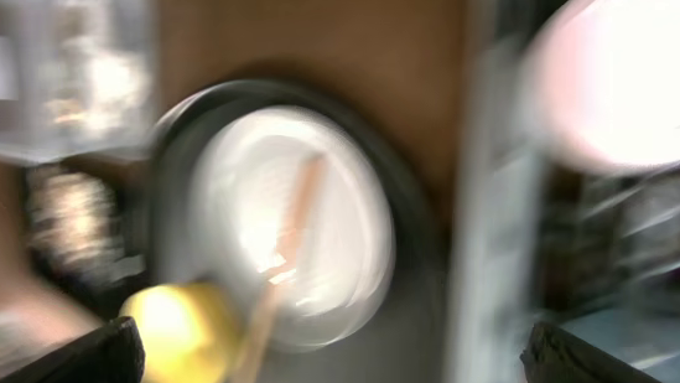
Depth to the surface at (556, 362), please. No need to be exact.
8 cm
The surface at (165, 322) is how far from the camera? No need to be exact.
36 cm
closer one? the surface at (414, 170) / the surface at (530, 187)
the surface at (530, 187)
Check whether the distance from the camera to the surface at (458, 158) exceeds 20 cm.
yes
